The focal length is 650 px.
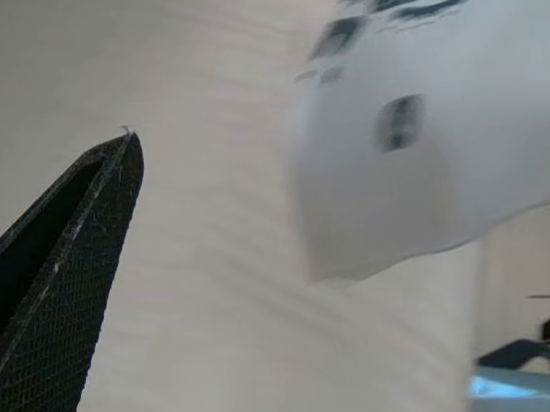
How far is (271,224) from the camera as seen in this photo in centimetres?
28.1

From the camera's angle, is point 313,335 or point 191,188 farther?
point 191,188

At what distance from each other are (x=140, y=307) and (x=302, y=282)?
0.212 ft

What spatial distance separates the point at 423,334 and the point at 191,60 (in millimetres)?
175

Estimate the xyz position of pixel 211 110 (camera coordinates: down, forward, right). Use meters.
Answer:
(-0.046, 0.311, -0.030)

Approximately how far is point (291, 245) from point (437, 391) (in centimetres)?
8.4

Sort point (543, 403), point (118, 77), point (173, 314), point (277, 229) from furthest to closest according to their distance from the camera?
point (543, 403)
point (118, 77)
point (277, 229)
point (173, 314)

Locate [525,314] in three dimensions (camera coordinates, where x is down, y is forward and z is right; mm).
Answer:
(205, 1185, 468)

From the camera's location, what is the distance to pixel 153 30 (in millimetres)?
336

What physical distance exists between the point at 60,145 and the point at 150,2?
4.18 inches

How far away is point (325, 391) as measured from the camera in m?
0.241

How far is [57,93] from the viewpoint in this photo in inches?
11.91

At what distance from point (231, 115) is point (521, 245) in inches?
43.37

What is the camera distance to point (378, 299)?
27.1 cm

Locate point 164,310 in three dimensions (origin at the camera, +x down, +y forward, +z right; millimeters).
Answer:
(39, 248, -41)

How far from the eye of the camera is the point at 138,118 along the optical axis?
0.989 feet

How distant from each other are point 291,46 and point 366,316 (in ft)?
0.516

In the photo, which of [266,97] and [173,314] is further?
[266,97]

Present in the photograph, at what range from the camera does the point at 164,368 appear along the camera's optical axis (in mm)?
235

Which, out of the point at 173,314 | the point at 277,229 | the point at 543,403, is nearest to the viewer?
the point at 173,314

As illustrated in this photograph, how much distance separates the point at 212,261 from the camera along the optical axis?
26.5 cm

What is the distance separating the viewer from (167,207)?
27.6 centimetres
